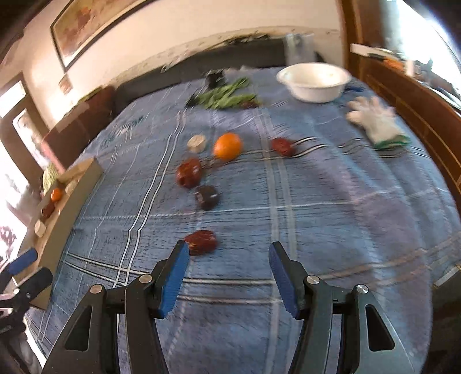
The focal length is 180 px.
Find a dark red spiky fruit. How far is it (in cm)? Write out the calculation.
Position in the image: (201, 242)
Endpoints: (197, 230), (205, 253)
Apparent size = √((205 − 197)² + (253 − 230)²) = 24 px
True size ≈ 2.1 cm
Distance from the camera = focal length × true size ÷ apparent size = 180 × 2.1 ÷ 24 = 15.8 cm
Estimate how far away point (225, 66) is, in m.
1.002
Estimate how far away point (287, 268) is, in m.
0.083
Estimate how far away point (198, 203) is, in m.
0.173
